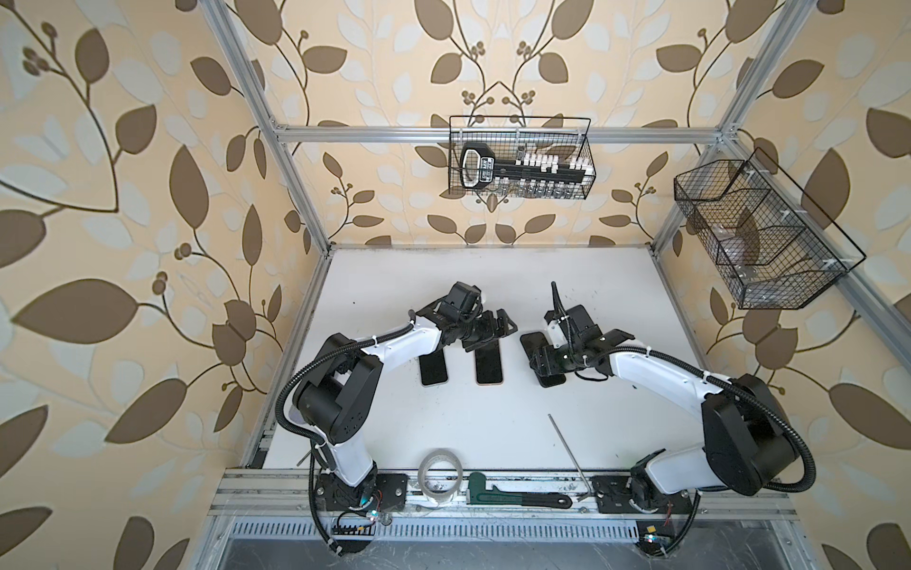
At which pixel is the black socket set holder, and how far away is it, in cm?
(533, 172), 83.8 cm
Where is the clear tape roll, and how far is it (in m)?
(430, 456), 0.767 m
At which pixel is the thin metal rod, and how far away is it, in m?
(590, 493), 0.755 m
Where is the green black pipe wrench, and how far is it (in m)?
(477, 493), 0.740 m
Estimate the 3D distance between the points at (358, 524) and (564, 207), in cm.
101.2
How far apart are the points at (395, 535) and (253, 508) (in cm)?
30.9
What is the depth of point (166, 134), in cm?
63.9
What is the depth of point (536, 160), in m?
0.830
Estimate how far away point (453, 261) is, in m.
1.218
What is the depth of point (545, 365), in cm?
78.8
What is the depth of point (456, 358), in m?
0.952
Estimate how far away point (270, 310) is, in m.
0.952
